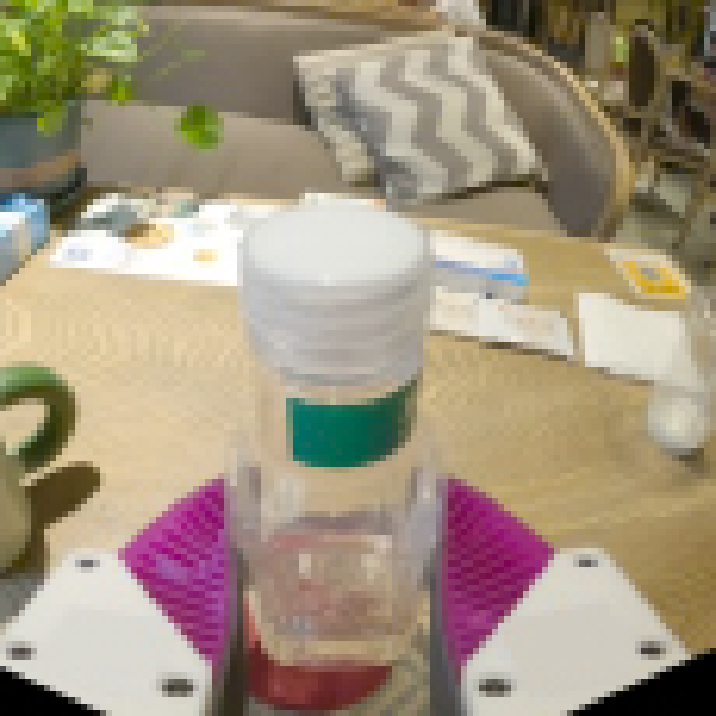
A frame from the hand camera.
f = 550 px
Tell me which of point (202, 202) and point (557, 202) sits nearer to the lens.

point (202, 202)

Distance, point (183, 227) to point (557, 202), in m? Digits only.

0.967

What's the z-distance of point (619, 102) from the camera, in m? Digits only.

2.794

